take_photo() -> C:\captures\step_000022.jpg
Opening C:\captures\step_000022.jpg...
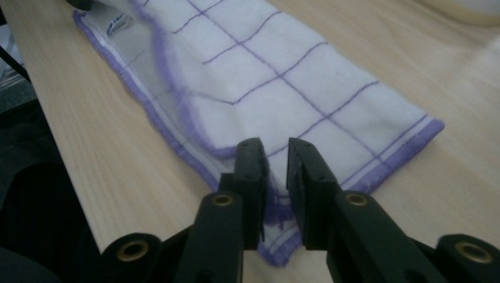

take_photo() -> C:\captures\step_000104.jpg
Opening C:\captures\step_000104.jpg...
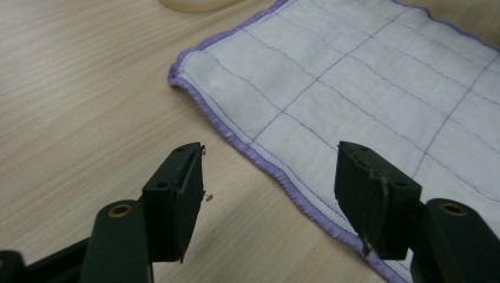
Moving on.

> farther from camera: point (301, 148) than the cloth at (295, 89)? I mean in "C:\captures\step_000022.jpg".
no
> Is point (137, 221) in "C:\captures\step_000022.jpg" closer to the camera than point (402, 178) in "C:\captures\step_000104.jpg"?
no
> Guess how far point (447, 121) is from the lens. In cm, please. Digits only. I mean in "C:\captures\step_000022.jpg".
16.2
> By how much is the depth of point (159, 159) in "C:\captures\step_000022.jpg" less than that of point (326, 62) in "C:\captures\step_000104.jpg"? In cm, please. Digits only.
5.5
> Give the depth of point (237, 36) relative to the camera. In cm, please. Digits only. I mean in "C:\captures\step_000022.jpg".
20.0
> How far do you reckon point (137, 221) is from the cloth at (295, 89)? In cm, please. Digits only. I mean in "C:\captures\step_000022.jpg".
12.7
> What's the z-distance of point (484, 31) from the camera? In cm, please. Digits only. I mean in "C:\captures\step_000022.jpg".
20.1
